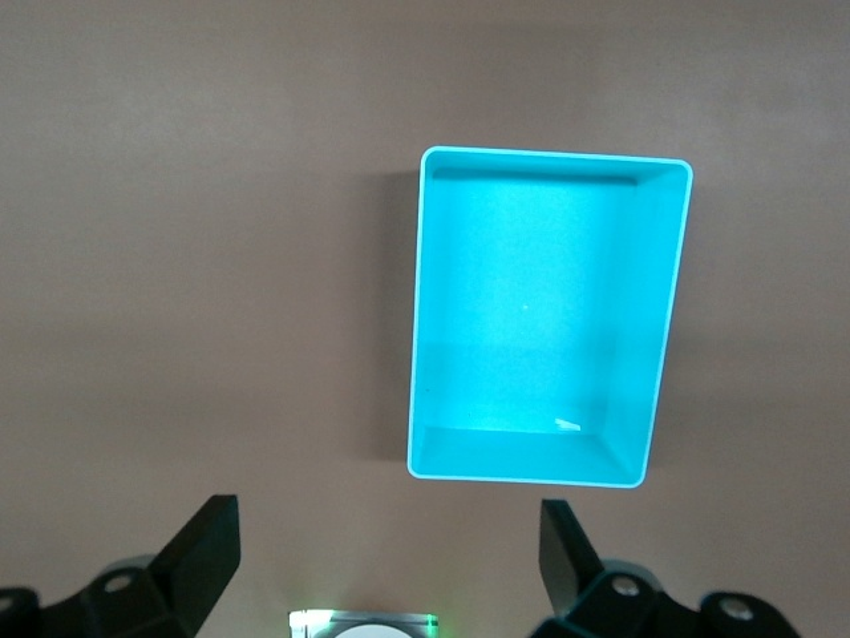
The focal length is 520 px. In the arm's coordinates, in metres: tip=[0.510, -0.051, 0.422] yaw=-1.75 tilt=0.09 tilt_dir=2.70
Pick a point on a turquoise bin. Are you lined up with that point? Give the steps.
Turquoise bin: pixel (550, 251)
Spot straight below the gripper: (423, 299)
Gap right in the picture ~ 0.140 m
Gap up in the picture ~ 0.052 m
Picture right, in the arm's axes = (cos(yaw), sin(yaw)) = (cos(-1.75), sin(-1.75)) = (-0.178, -0.984)
Picture up, in the arm's axes = (-sin(yaw), cos(yaw)) = (0.984, -0.178)
Move = gap right * picture right + gap up * picture up = 0.140 * (-0.178, -0.984) + 0.052 * (0.984, -0.178) = (0.026, -0.147) m
Goal = tip + move = (0.510, -0.051) + (0.026, -0.147) = (0.536, -0.198) m
Length of the move = sqrt(0.026**2 + (-0.147)**2) = 0.149 m
Lined up (within 0.02 m)? 0.149 >= 0.02, so no
